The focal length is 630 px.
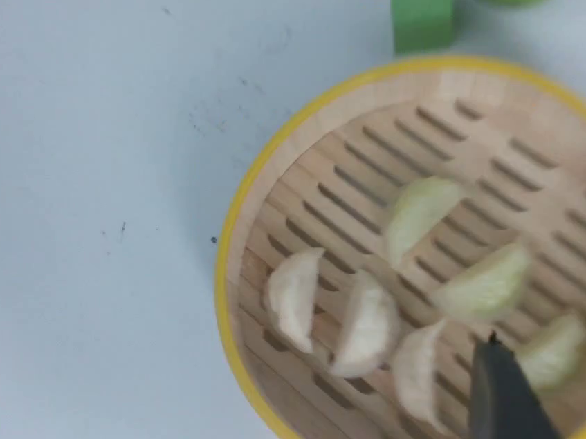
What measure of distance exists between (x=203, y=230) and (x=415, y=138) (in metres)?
0.146

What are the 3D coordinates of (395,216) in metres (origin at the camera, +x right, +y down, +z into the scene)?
(0.054, -0.002, 0.331)

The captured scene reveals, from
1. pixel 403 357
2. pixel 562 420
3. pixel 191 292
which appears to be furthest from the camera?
pixel 191 292

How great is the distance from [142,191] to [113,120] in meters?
0.057

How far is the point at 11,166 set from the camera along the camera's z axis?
0.443 meters

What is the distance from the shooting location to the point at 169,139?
0.422 meters

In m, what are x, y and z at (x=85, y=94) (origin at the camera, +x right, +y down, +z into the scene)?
(-0.144, -0.087, 0.445)

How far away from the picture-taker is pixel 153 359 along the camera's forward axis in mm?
389

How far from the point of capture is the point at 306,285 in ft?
1.087

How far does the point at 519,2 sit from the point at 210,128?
20.4 centimetres

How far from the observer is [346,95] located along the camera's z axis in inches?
12.74

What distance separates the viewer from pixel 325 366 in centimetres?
33.5

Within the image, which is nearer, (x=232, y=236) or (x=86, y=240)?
(x=232, y=236)

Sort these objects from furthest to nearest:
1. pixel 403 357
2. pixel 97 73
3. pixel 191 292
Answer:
pixel 97 73 → pixel 191 292 → pixel 403 357

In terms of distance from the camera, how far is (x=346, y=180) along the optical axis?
35.2 cm

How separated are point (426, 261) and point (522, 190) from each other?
0.065 metres

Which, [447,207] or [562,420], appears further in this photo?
[447,207]

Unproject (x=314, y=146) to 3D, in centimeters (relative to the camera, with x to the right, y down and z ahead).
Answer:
(1.2, -4.1, 35.6)

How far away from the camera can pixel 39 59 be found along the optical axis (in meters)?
0.460

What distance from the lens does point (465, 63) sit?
1.043 feet

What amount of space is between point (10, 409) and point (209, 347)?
0.133 metres

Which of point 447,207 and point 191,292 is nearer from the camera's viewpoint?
point 447,207

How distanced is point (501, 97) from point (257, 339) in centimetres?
18.1
